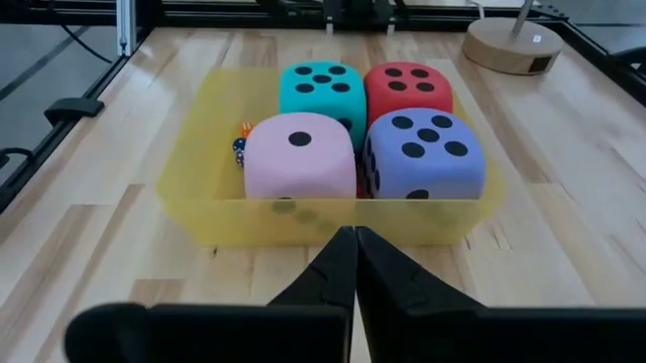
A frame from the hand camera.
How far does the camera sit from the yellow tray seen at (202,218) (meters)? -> ~0.238 meters
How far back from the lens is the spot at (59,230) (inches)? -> ~11.0 inches
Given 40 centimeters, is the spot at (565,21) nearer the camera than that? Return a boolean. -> false
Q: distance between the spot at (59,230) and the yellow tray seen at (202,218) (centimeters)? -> ~14.7 centimeters
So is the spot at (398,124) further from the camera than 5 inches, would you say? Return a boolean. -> true
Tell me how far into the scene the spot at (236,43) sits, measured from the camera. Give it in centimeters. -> ~53.8 centimeters
